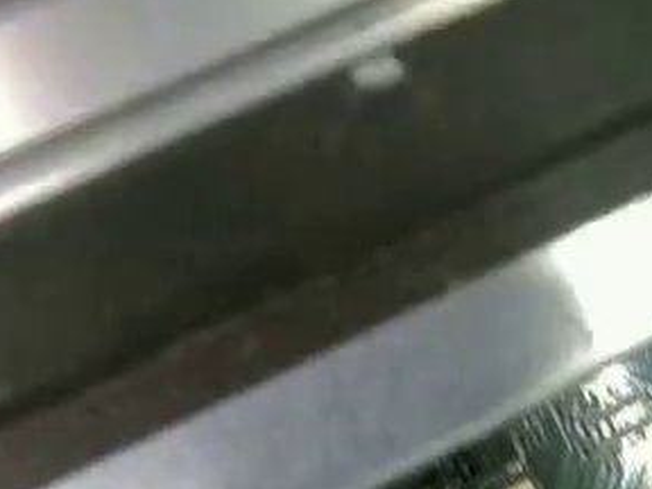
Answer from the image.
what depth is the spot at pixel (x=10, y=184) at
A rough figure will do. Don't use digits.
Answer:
Twenty-one centimetres.
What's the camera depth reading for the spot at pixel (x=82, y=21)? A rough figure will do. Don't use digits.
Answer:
Twenty-three centimetres.
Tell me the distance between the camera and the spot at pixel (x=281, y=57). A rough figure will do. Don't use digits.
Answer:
Twenty-two centimetres.
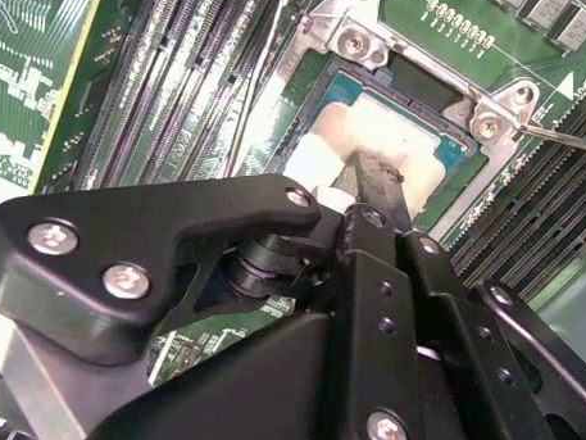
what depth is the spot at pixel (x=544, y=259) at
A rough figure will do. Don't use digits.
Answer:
Seventeen centimetres.
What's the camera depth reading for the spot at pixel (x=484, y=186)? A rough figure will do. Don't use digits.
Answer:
Sixteen centimetres.
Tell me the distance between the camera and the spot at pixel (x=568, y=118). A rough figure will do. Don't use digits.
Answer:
Fifteen centimetres.
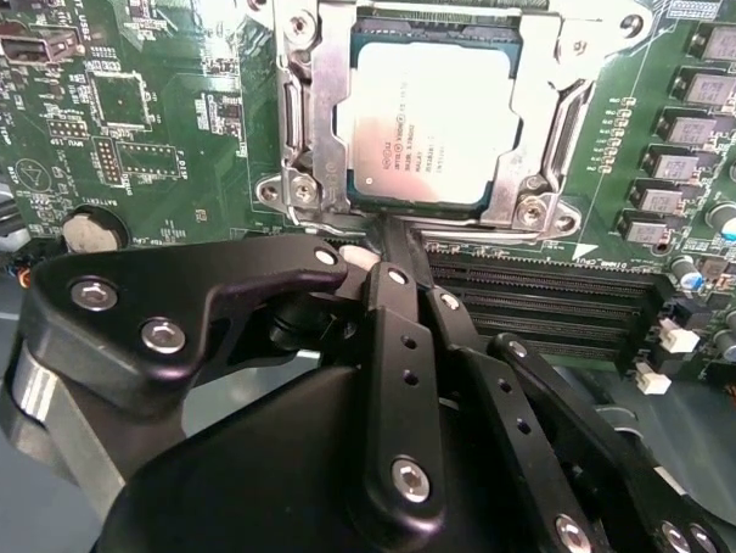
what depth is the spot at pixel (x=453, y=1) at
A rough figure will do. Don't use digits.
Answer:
Twelve centimetres.
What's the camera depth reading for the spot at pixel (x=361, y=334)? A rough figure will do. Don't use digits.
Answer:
Ten centimetres.
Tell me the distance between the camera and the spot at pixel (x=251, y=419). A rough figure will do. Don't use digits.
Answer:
Seven centimetres.
